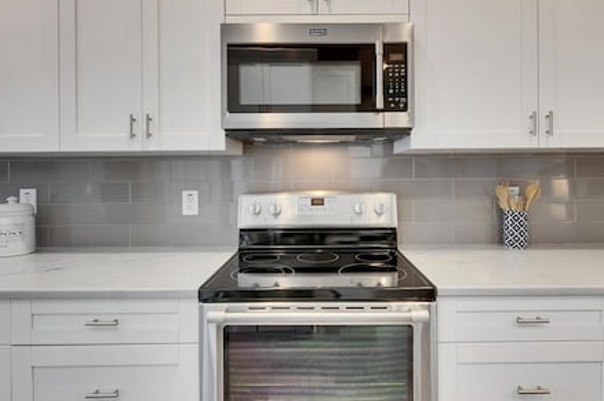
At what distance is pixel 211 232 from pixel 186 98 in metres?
0.67

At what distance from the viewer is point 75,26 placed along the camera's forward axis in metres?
1.76

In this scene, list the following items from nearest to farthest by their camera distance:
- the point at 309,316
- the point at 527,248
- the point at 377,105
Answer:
the point at 309,316 < the point at 377,105 < the point at 527,248

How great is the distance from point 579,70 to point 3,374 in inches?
89.7

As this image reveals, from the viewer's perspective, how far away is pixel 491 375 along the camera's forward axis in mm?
1456

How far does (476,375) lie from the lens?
1.46 m

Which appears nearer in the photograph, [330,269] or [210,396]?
[210,396]

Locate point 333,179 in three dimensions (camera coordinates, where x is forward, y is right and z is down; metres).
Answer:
(2.09, 0.14, -0.10)

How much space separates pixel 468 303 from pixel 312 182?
35.4 inches

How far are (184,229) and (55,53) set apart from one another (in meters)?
0.90

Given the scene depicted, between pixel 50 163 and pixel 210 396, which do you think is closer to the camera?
pixel 210 396

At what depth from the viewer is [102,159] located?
213cm

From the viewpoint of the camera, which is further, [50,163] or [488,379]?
[50,163]

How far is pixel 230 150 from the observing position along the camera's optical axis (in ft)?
6.16

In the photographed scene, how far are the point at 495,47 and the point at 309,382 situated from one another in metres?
1.38

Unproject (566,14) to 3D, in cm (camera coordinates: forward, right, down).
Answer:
(169, 102, -72)

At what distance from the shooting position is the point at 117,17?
1749 millimetres

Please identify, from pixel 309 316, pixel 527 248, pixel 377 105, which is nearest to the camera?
pixel 309 316

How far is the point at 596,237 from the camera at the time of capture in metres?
2.09

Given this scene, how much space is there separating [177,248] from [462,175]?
1.35 metres

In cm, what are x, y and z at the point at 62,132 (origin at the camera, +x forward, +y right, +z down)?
(180, -93, -27)

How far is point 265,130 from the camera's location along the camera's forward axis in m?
1.74

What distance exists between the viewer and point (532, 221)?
82.5 inches
